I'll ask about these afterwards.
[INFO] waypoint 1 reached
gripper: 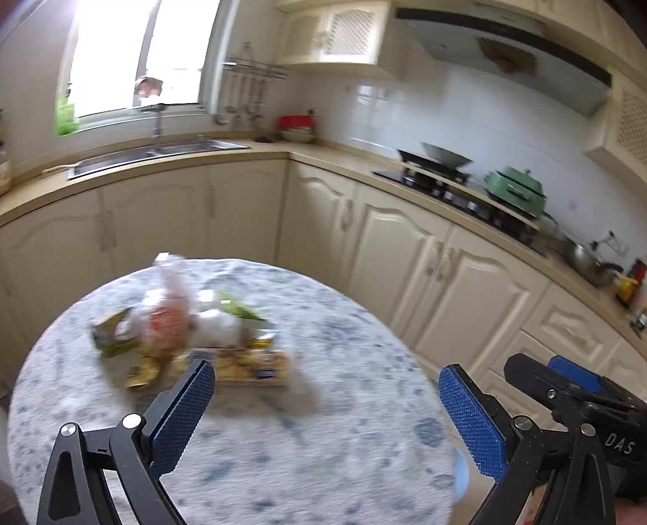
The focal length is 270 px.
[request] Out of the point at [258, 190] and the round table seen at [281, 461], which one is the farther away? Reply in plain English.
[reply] The point at [258, 190] is further.
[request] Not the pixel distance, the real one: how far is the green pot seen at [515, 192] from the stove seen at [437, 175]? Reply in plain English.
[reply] Estimated: 33.1 cm.
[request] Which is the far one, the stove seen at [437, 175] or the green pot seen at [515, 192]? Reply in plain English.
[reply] The stove, it's more distant.
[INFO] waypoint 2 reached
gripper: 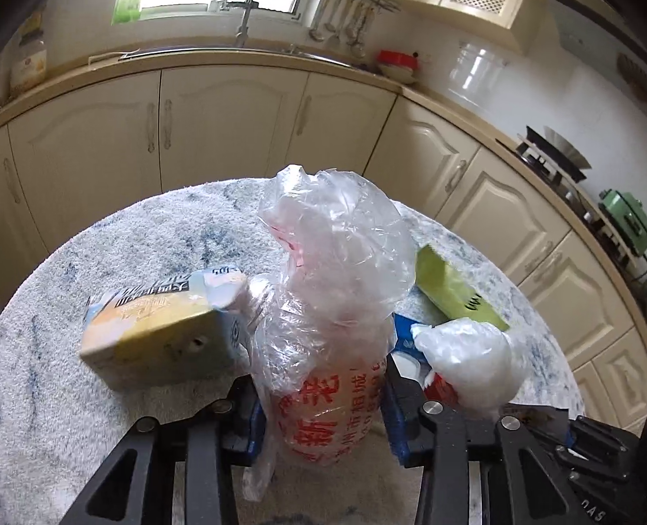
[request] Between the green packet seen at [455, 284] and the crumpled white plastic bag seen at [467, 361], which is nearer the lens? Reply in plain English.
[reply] The crumpled white plastic bag is in front.
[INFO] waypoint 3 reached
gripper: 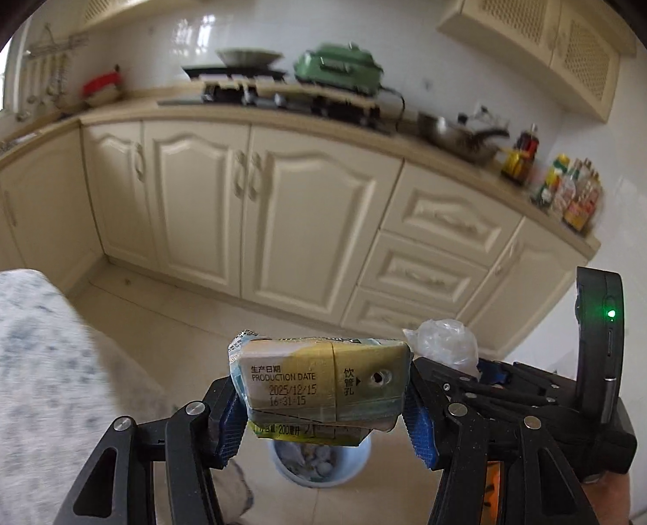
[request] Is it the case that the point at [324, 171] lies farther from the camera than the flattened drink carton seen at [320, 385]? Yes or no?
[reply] yes
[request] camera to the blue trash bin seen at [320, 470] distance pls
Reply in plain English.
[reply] Its depth is about 66.6 cm.
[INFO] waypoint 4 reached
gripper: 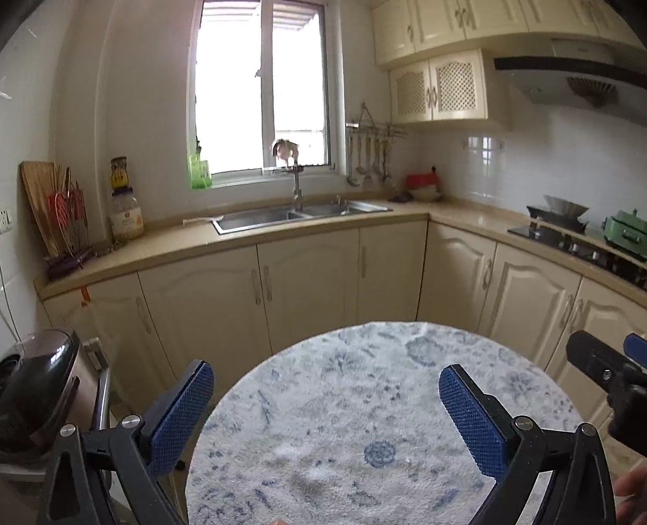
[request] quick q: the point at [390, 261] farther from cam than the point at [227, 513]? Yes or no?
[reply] yes
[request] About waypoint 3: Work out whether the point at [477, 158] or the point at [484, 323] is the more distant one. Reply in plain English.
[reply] The point at [484, 323] sits farther back.
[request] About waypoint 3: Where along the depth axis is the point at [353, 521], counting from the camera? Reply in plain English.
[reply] It's roughly 56.2 cm from the lens.
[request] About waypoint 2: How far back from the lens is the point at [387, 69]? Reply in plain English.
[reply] The point at [387, 69] sits about 129.3 cm away.
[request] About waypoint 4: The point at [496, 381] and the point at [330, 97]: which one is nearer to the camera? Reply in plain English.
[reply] The closer one is the point at [496, 381].
